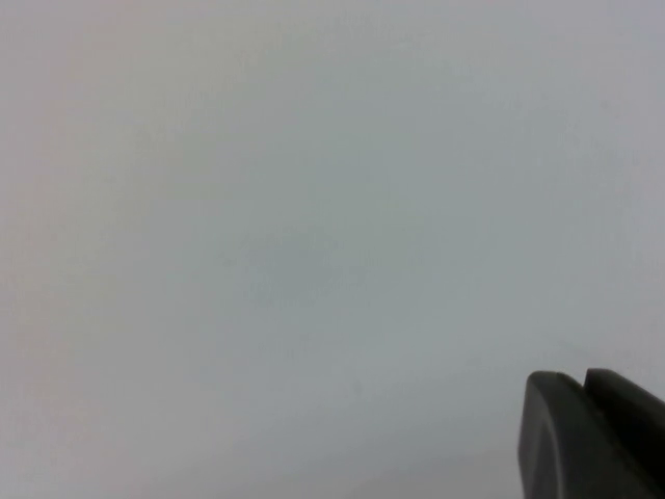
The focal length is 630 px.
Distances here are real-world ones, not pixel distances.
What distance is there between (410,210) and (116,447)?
30.4 cm

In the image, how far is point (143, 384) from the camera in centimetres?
49.3

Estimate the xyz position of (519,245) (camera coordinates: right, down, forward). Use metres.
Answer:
(0.170, -0.011, 0.561)

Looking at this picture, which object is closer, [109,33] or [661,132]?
[109,33]

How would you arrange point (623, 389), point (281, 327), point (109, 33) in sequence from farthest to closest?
point (281, 327) → point (109, 33) → point (623, 389)

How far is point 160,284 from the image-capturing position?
47.2cm

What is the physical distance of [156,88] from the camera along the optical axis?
0.43 metres

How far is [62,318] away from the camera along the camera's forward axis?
0.46m

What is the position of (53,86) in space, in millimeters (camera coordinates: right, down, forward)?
(-183, -114, 421)

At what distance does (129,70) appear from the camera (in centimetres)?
42.7

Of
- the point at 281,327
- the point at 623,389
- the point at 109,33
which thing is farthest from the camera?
the point at 281,327

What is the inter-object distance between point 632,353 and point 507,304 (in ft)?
0.54

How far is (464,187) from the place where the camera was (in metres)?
0.53

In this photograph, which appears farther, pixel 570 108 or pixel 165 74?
pixel 570 108

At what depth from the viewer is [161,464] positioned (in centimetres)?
52.1

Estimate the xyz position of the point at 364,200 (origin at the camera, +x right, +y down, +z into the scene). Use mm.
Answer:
(29, -46, 503)

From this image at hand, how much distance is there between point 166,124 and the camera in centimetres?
44.4

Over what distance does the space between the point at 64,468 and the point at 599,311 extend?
0.49m

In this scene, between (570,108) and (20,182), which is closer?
(20,182)

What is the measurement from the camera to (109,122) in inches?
17.13

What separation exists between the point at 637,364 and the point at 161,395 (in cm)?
46.9

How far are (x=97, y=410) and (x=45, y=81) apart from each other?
24.4 centimetres

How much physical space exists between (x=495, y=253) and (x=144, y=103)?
0.32 metres
